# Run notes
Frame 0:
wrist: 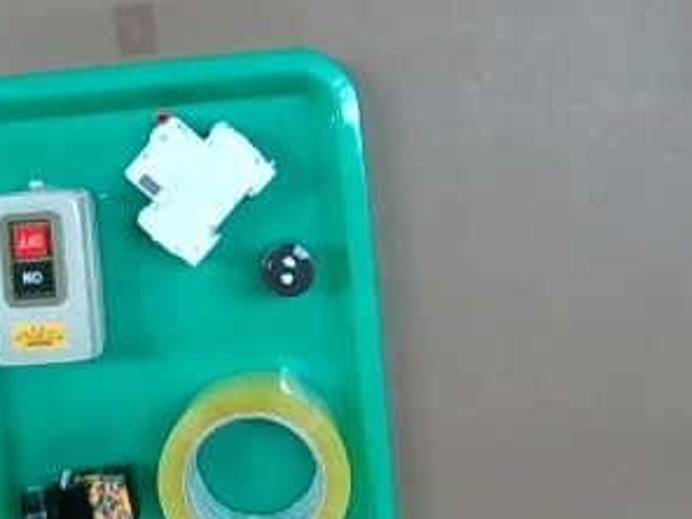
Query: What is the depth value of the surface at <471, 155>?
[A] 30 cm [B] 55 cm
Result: [B]
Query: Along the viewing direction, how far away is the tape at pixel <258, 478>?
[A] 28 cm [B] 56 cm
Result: [B]
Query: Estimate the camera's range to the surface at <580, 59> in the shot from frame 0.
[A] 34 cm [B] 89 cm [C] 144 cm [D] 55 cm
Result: [D]
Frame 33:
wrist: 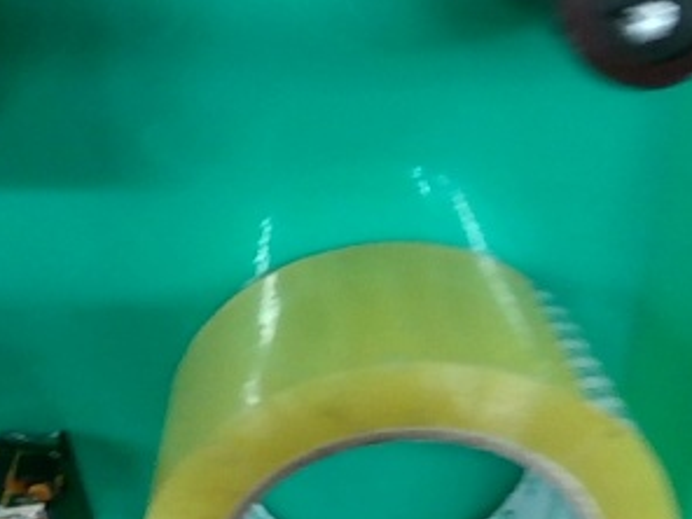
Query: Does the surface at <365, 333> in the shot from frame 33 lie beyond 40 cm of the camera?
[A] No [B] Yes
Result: [A]
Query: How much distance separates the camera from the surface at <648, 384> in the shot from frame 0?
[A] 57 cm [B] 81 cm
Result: [A]
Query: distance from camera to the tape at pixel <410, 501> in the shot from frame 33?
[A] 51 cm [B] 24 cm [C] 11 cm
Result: [B]
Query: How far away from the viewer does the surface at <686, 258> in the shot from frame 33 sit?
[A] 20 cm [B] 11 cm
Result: [A]
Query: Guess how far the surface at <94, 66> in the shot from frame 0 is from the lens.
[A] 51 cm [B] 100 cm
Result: [A]
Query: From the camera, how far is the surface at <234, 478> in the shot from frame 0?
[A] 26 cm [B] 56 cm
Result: [B]
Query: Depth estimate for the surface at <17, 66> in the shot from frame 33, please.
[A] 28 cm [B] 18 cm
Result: [B]
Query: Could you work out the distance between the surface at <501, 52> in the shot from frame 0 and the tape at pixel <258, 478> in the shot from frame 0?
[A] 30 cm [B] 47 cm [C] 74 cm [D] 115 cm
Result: [A]
